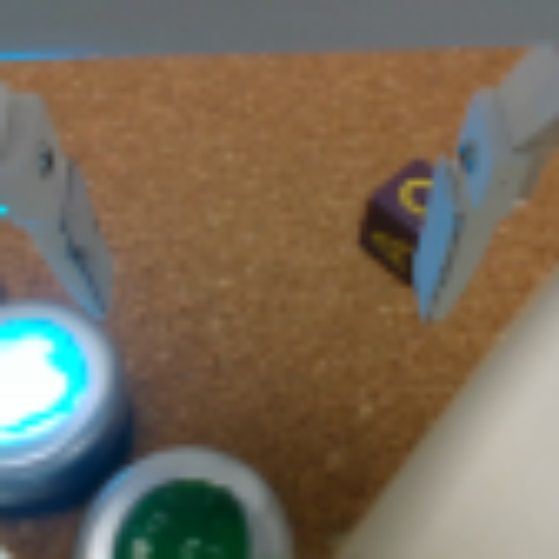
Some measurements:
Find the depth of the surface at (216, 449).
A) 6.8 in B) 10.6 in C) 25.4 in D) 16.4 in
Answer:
B
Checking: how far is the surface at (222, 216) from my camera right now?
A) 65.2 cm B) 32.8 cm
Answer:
B
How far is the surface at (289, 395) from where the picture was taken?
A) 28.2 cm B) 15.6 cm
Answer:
A
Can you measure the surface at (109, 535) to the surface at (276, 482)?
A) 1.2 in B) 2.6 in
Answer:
B
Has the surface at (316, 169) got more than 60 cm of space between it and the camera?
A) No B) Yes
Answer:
A
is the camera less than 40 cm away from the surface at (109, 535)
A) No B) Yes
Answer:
B
